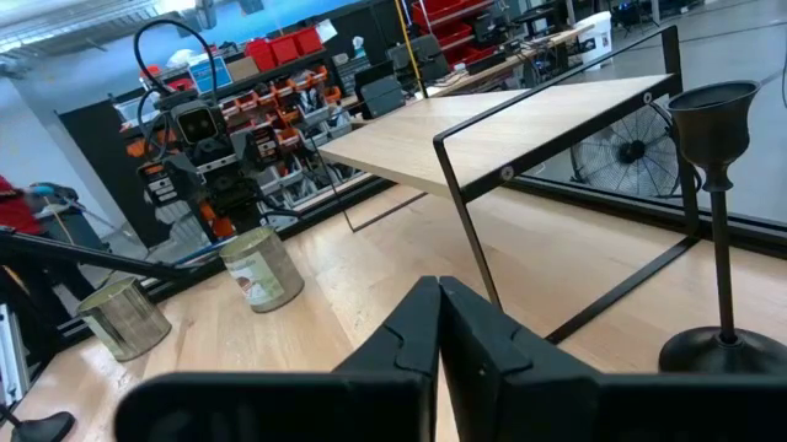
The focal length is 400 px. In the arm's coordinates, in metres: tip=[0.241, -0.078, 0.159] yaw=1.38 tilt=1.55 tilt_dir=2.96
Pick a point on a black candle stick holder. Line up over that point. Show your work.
Black candle stick holder: pixel (726, 349)
Going straight down, the gripper lands: below the picture
Error right in the picture ≈ 0.133 m
Error up in the picture ≈ 0.090 m
Picture right, in the arm's axes = (cos(yaw), sin(yaw)) = (cos(1.38), sin(1.38)) = (0.190, 0.982)
Picture up, in the arm's axes = (-sin(yaw), cos(yaw)) = (-0.982, 0.190)
Move = error right · picture right + error up · picture up = 0.133 · (0.190, 0.982) + 0.090 · (-0.982, 0.190) = (-0.063, 0.148) m
Target = tip + move = (0.241, -0.078) + (-0.063, 0.148) = (0.178, 0.070) m
Length of the move = √((-0.063)² + 0.148²) = 0.161 m
Lined up already (within 0.02 m)? 0.161 ≥ 0.02, so no
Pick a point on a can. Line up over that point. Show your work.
Can: pixel (261, 268)
Going straight down, the gripper lands: below the picture
Error right in the picture ≈ -0.233 m
Error up in the picture ≈ 0.343 m
Picture right, in the arm's axes = (cos(yaw), sin(yaw)) = (cos(1.38), sin(1.38)) = (0.190, 0.982)
Picture up, in the arm's axes = (-sin(yaw), cos(yaw)) = (-0.982, 0.190)
Move = error right · picture right + error up · picture up = -0.233 · (0.190, 0.982) + 0.343 · (-0.982, 0.190) = (-0.381, -0.164) m
Target = tip + move = (0.241, -0.078) + (-0.381, -0.164) = (-0.140, -0.242) m
Length of the move = √((-0.381)² + (-0.164)²) = 0.415 m
Lined up already (within 0.02 m)? 0.415 ≥ 0.02, so no
